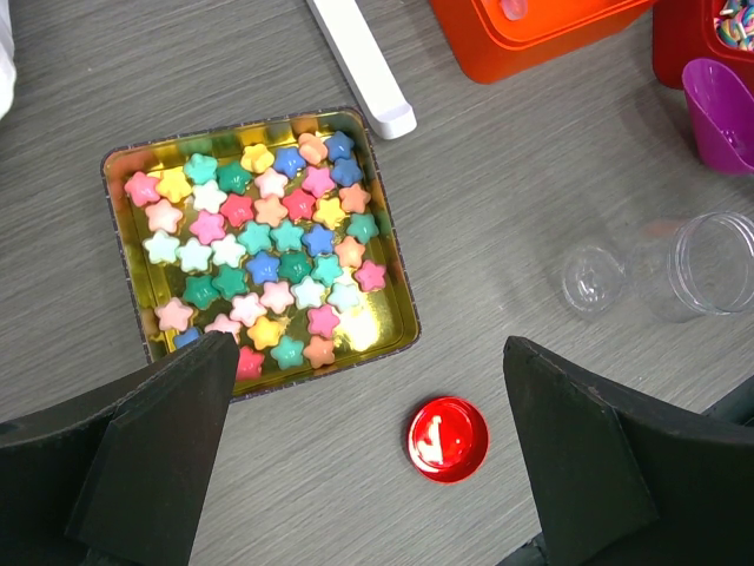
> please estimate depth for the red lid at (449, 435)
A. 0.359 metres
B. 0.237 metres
A
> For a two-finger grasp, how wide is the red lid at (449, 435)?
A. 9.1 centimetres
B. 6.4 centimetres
B
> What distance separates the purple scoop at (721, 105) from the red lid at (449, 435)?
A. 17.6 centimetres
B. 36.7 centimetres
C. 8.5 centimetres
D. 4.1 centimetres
B
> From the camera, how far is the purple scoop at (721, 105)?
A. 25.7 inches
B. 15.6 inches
B
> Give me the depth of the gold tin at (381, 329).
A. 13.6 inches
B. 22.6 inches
A
